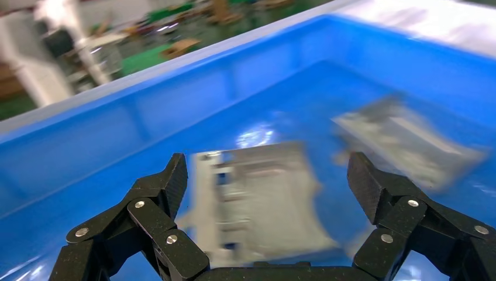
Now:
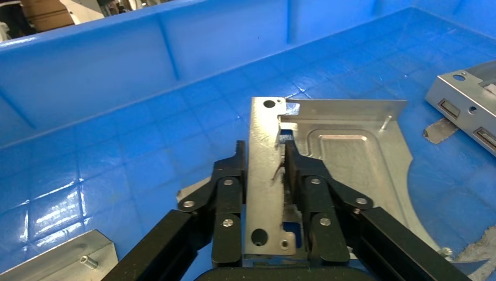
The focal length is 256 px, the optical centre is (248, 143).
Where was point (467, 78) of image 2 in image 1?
[355, 117]
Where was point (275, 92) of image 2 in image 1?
[223, 142]
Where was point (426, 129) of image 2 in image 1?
[339, 156]
